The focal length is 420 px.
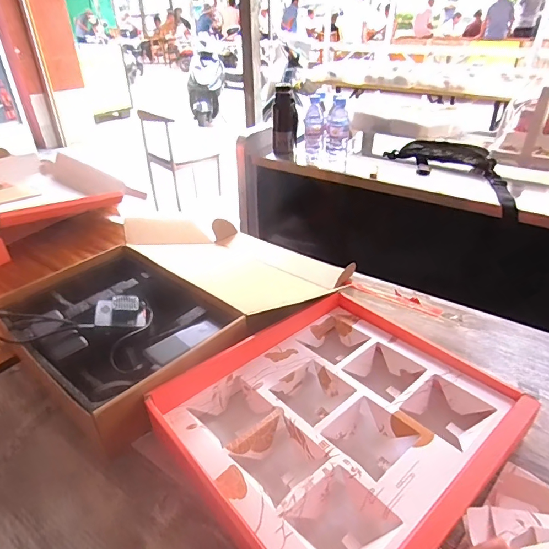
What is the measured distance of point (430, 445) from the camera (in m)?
0.491

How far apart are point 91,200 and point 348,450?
0.919 meters

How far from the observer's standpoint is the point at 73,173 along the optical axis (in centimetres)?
139.6

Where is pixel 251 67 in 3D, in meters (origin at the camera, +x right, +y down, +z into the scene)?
(-0.140, -1.263, 2.540)

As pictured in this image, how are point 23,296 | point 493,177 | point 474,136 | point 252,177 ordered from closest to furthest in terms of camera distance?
point 23,296 < point 493,177 < point 252,177 < point 474,136

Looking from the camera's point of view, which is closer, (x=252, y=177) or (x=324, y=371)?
(x=324, y=371)

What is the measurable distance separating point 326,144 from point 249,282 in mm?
606

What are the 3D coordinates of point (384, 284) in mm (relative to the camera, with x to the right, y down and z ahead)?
(231, 20, 874)

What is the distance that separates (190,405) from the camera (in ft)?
1.874

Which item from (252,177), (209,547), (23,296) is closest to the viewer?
(209,547)

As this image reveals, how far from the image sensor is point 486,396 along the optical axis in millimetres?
543

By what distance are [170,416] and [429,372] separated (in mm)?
364

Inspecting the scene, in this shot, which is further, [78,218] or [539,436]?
[78,218]

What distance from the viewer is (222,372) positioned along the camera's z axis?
2.009 ft

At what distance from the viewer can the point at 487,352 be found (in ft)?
2.233

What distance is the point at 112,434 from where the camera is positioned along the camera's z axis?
20.49 inches

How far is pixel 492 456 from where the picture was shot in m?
0.488

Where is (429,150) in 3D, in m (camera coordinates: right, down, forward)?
(0.490, -0.391, 1.314)

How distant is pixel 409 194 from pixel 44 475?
1005mm

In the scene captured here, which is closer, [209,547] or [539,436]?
[209,547]

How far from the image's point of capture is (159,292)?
785 mm

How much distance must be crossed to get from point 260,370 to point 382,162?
2.748ft

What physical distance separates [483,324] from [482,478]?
1.121 ft
